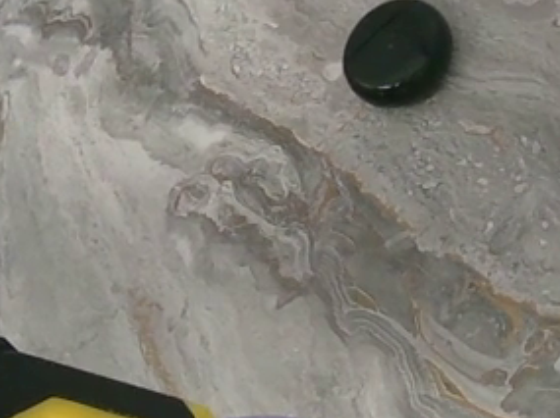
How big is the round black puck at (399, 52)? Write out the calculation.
Actual span ≈ 4.7 cm
Edges: (344, 52), (450, 52)
Span in the image = 450 - 344 = 106 px
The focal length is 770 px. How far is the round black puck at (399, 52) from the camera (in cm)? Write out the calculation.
Depth = focal length × actual span / span in the image = 770 × 4.7 / 106 = 34.1 cm
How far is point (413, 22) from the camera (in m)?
0.328
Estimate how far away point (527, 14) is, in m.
0.319
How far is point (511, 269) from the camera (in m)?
0.291
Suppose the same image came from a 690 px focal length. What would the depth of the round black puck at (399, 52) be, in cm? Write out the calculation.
Depth = focal length × actual span / span in the image = 690 × 4.7 / 106 = 30.6 cm
